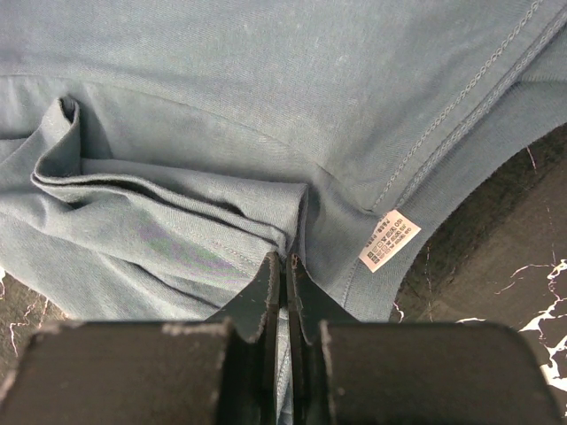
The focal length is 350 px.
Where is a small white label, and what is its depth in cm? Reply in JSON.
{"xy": [394, 230], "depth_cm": 14.4}
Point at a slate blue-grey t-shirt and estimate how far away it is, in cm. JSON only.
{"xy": [186, 139], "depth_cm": 16.1}
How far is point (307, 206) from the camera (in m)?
0.148
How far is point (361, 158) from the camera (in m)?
0.140
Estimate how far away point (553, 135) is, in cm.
12.3
